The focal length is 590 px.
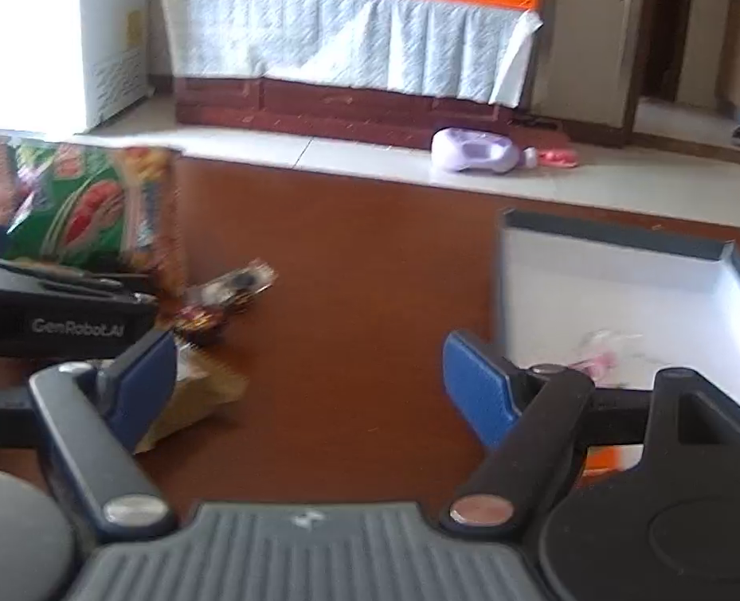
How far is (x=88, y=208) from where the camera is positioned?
314mm

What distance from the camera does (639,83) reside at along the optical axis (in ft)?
6.882

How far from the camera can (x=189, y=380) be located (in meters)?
0.254

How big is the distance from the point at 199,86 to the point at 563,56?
1.392 m

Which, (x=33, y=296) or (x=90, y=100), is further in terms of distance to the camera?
(x=90, y=100)

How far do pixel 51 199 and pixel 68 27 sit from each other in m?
1.744

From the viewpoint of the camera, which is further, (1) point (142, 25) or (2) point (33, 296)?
(1) point (142, 25)

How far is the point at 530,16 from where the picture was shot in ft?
5.336

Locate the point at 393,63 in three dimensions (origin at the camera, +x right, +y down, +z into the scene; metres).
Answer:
(0.086, -0.753, 1.787)

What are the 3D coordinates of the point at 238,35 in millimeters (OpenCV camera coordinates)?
(-434, -881, 1803)

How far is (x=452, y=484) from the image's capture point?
24.7cm

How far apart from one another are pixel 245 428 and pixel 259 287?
0.341 feet

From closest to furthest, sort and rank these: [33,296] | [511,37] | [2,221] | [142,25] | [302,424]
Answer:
1. [33,296]
2. [302,424]
3. [2,221]
4. [511,37]
5. [142,25]

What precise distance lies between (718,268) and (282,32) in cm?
173.0

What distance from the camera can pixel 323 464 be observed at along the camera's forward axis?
251 mm

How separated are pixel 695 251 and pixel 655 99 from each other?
3.297 meters

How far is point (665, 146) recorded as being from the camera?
2.305 meters

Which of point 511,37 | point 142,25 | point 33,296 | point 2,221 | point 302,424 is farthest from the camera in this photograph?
point 142,25

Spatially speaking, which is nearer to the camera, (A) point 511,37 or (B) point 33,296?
(B) point 33,296

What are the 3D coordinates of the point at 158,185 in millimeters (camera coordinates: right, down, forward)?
(-131, -70, 347)

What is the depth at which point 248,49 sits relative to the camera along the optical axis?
182.9 cm

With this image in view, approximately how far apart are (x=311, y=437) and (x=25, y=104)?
6.836 feet

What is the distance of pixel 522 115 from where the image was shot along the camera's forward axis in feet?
7.230
